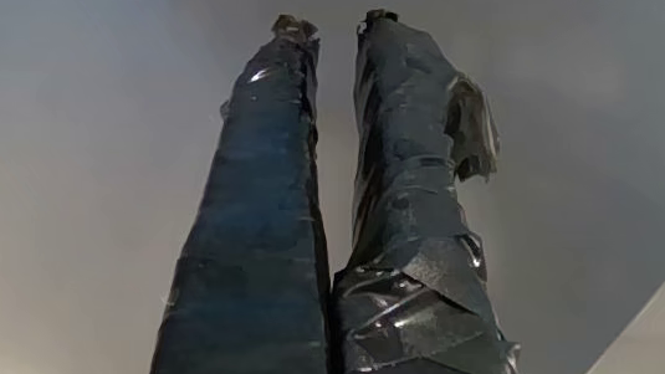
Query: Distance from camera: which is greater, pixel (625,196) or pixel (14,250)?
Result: pixel (14,250)
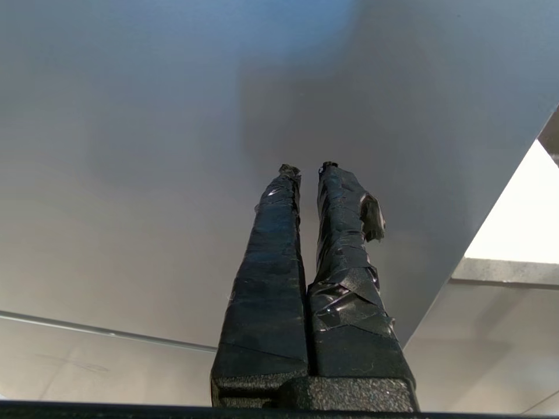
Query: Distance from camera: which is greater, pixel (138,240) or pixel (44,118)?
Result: pixel (138,240)
